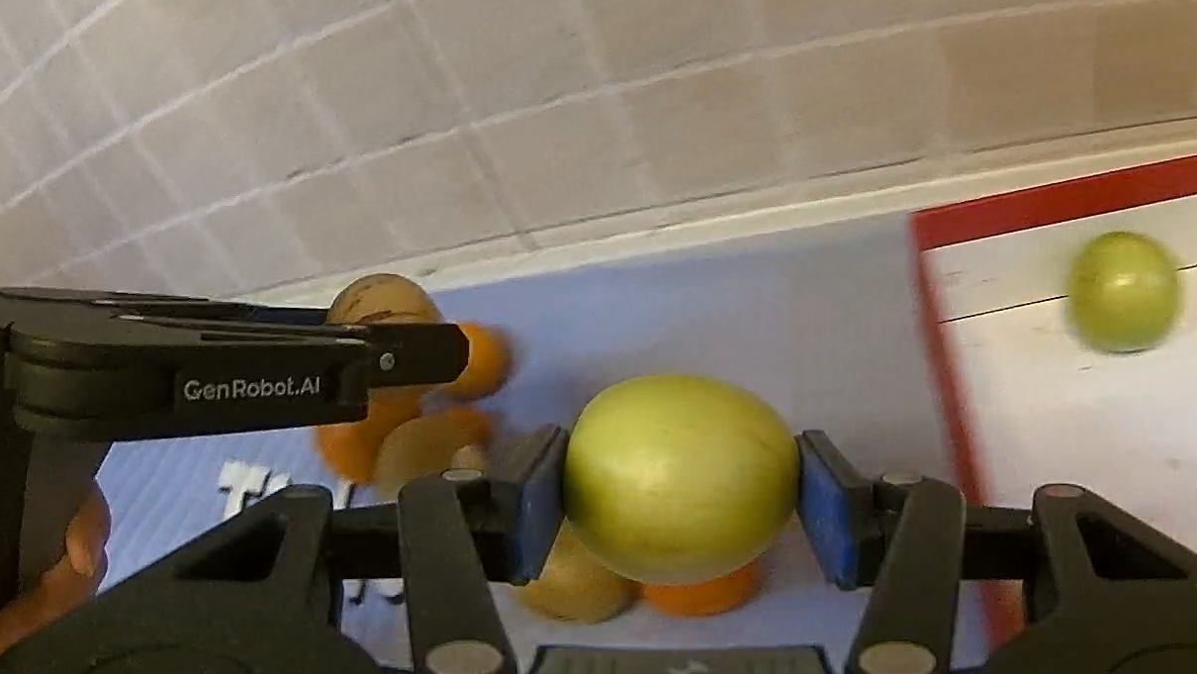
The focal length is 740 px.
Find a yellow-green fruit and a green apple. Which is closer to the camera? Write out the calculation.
Yellow-green fruit: pixel (680, 476), depth ≈ 11.7 cm
Green apple: pixel (1124, 290), depth ≈ 25.2 cm
Comparison: 11.7 < 25.2
Answer: yellow-green fruit
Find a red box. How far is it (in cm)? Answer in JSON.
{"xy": [1131, 188], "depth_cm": 26.9}
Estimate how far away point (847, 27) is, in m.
0.309
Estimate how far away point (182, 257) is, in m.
0.449
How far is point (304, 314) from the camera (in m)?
0.234
